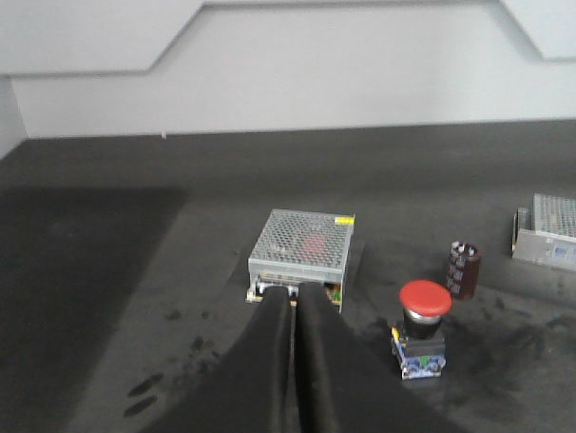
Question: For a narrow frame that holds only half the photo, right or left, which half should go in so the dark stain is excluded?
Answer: Right.

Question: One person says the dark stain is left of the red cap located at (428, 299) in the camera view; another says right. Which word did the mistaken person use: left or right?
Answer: Right.

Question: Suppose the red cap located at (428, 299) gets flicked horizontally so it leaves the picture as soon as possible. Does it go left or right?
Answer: Right.

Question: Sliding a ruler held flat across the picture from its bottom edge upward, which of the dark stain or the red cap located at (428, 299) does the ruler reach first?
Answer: The dark stain.

